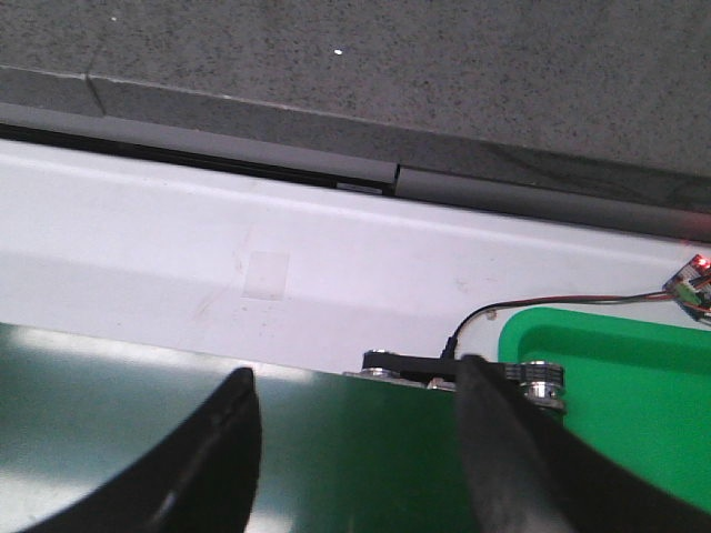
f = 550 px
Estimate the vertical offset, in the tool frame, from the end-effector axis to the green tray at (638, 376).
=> Go 146 millimeters down.
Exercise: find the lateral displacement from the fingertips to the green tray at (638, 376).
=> It comes to 197 millimeters right.
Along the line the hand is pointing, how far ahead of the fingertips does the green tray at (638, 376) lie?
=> 237 millimeters in the pointing direction.
